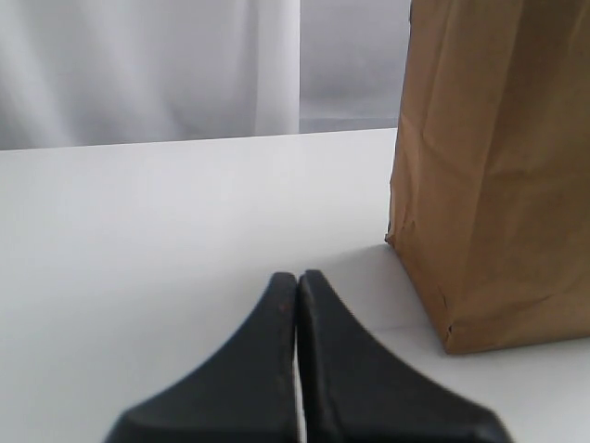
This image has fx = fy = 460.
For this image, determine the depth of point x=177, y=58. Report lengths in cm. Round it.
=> 63
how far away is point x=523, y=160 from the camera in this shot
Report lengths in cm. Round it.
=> 25
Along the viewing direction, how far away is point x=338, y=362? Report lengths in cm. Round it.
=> 7
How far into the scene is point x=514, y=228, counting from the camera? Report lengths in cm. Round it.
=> 27
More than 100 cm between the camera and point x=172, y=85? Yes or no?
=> No
